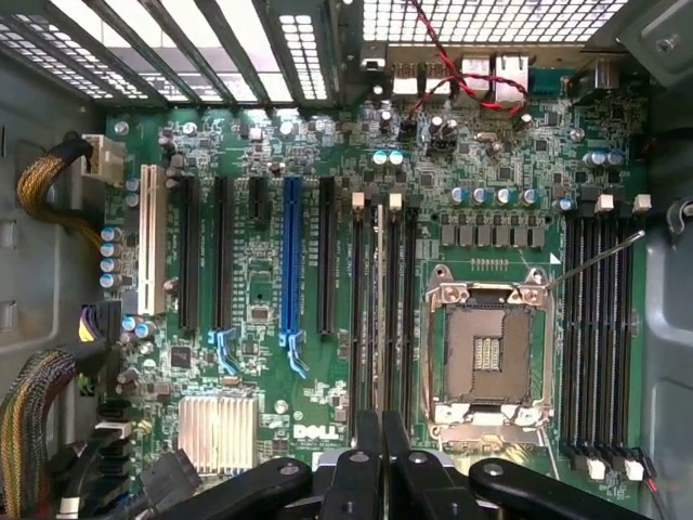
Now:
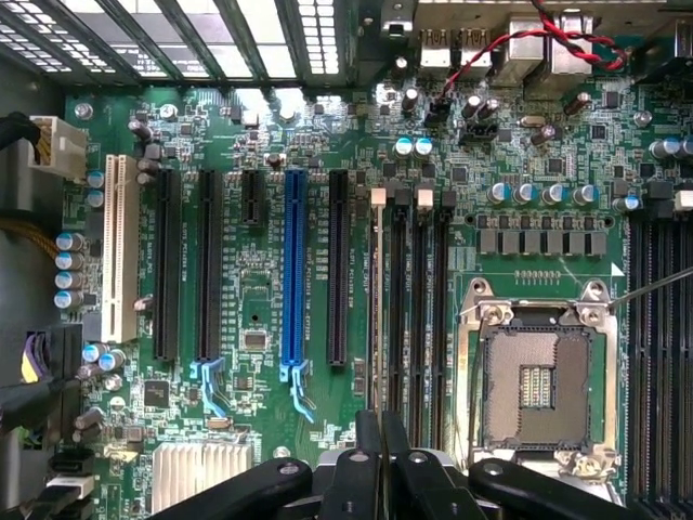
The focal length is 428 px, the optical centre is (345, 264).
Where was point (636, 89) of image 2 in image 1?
[572, 110]
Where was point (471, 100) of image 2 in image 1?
[434, 120]
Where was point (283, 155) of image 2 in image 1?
[282, 164]
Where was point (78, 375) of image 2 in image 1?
[119, 341]
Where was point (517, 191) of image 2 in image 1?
[472, 194]
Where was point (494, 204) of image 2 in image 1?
[454, 204]
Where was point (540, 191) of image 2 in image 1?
[492, 194]
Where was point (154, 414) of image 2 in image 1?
[179, 373]
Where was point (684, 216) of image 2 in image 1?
[605, 215]
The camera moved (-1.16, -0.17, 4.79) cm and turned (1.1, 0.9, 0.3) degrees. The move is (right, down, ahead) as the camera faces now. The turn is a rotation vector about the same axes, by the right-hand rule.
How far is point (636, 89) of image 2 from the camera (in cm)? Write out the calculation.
In image 1: (572, 110)
Lens distortion: small
Corrected for the turn = (572, 110) rotated by (-1.1, -0.9, -0.3) degrees = (561, 119)
Parallax in x = 561 − 636 = -75 px
Pixels from centre = 561 − 345 = 216 px
Depth = (focal length × move right − pixels from centre × move ahead) / parallax = (428 × (-1.16) − 216 × 4.79) / (-75) = (-496.48 − 1034.64) / (-75) = -1531.12 / (-75) = 20.4 cm
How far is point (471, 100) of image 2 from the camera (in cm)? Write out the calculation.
In image 1: (434, 120)
Lens distortion: small
Corrected for the turn = (434, 120) rotated by (-1.1, -0.9, -0.3) degrees = (426, 129)
Parallax in x = 426 − 471 = -45 px
Pixels from centre = 426 − 345 = 81 px
Depth = (focal length × move right − pixels from centre × move ahead) / parallax = (428 × (-1.16) − 81 × 4.79) / (-45) = (-496.48 − 387.99) / (-45) = -884.47 / (-45) = 19.7 cm
